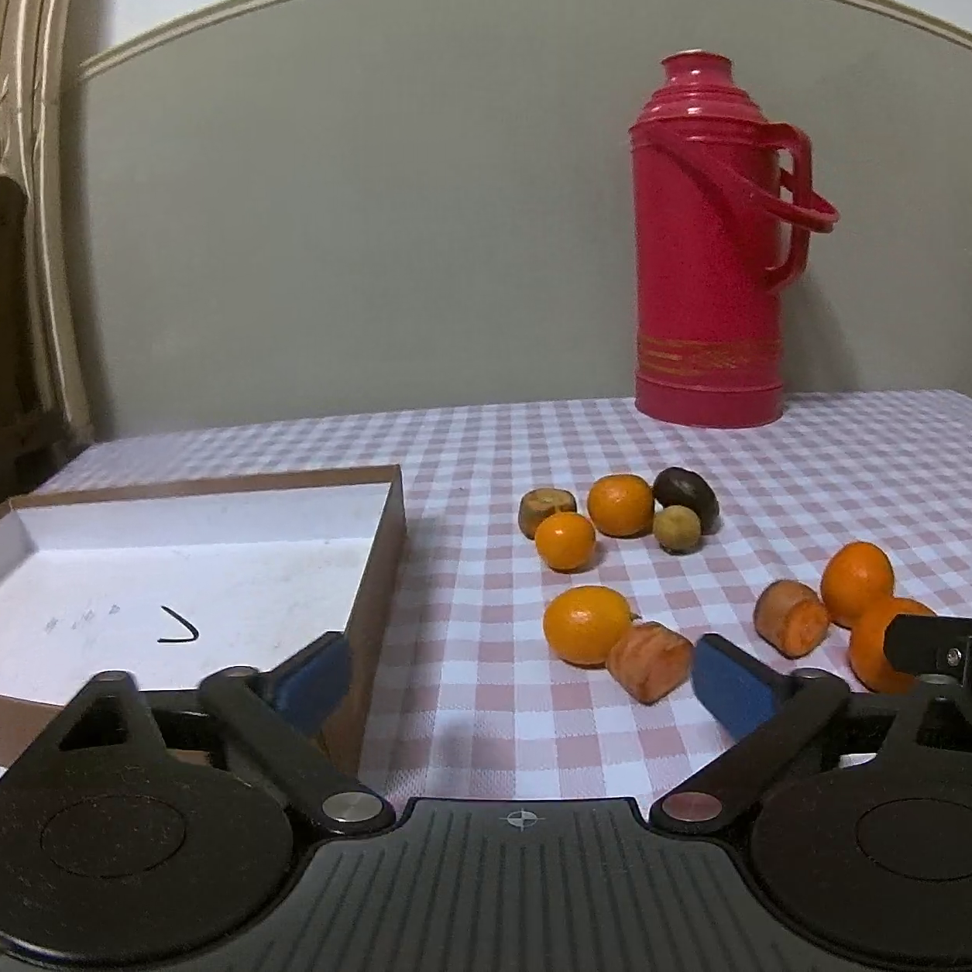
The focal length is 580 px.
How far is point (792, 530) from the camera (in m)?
0.320
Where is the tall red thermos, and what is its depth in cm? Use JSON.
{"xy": [713, 251], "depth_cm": 44.5}
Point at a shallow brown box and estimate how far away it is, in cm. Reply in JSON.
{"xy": [376, 553], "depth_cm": 24.5}
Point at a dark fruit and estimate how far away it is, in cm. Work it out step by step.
Position in the image: (686, 494)
Opposite edges: (657, 475), (718, 515)
Size in the image = √((718 − 657)² + (515 − 475)²) = 73 px
Physical size ≈ 4.2 cm
Distance = focal length × physical size ÷ size in the image = 580 × 4.2 ÷ 73 = 33.4 cm
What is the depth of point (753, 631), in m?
0.239
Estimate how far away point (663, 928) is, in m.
0.042
